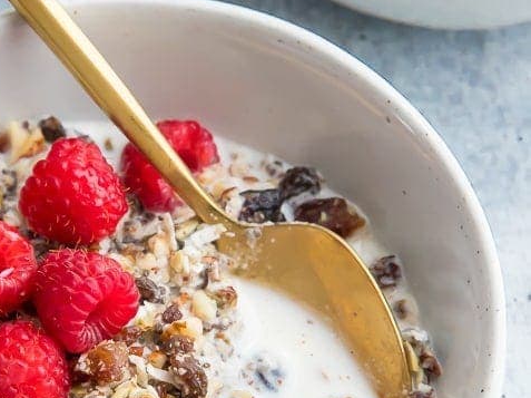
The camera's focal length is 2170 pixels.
From end to end, how long is the raisin at pixel column 332, row 215? (in centimetres) Return JSON.
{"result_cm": 1.5}
distance camera the red raspberry at pixel column 19, row 378
(in centimetres) Return JSON.
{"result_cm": 42.9}
Depth estimate for the raisin at pixel column 332, row 215, please. (in centimetres) Return JSON.
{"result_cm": 47.3}
